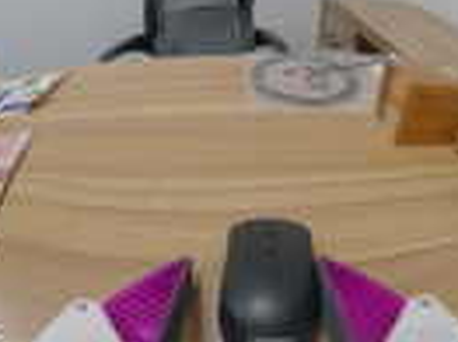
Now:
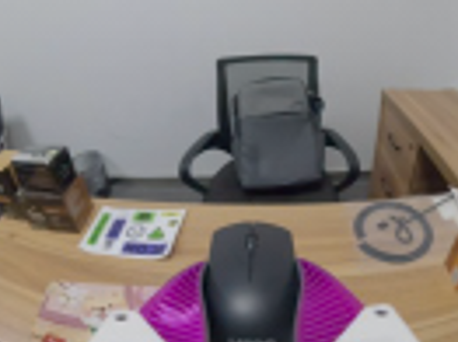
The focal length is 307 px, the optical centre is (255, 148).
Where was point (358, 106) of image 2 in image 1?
[302, 21]
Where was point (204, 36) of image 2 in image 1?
out of view
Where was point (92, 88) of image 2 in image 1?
[33, 14]
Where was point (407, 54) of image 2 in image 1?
out of view
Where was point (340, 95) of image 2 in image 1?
[283, 9]
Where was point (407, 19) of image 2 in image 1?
out of view
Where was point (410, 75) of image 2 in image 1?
out of view
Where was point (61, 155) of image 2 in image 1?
out of view
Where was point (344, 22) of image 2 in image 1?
out of view
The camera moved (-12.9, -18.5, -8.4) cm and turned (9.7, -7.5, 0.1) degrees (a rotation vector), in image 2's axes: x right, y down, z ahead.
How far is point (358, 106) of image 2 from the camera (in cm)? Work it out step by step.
Match in image 1: (302, 21)
Lens distortion: too large to triangulate
Estimated depth ≈ 169.3 cm
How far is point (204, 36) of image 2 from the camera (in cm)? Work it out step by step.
Match in image 1: out of view, so can't triangulate
Estimated depth ≈ 154.9 cm
